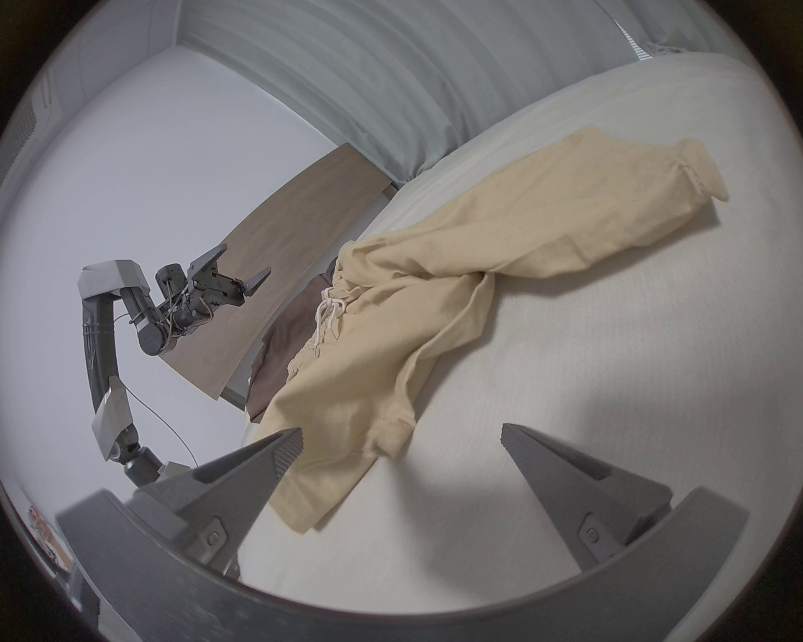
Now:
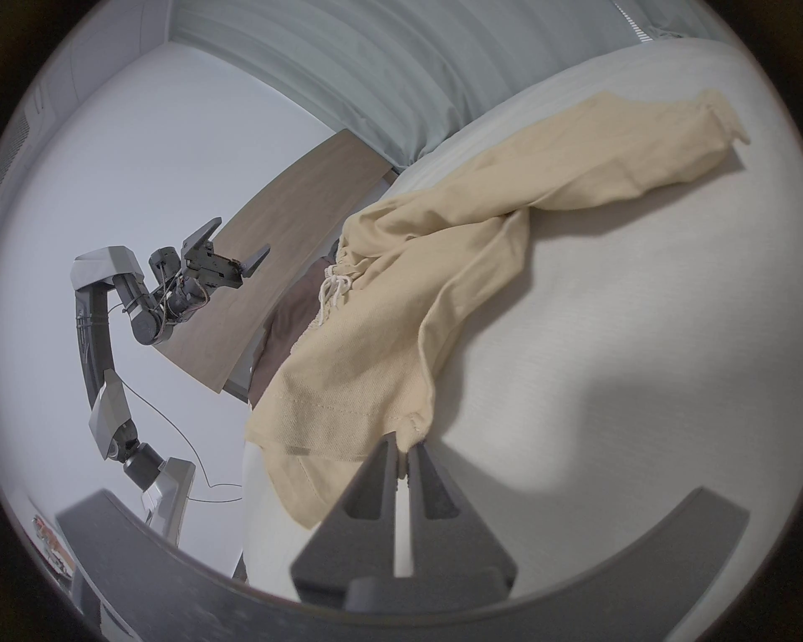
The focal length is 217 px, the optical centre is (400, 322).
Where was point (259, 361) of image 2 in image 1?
[257, 373]
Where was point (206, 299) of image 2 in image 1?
[210, 315]
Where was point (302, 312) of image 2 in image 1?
[300, 329]
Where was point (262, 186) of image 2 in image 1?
[264, 198]
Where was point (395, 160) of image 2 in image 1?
[395, 176]
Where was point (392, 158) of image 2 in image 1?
[392, 173]
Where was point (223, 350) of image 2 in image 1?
[222, 359]
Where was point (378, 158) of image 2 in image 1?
[378, 173]
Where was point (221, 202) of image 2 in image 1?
[222, 215]
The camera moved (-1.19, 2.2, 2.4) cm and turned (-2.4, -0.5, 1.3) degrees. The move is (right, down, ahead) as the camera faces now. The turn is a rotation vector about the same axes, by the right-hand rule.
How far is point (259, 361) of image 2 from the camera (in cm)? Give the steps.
Same point in image 1: (257, 373)
Lens distortion: too large to triangulate
Depth ≈ 41.5 cm
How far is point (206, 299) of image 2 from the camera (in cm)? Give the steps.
Same point in image 1: (210, 315)
Lens distortion: too large to triangulate
Depth ≈ 26.6 cm
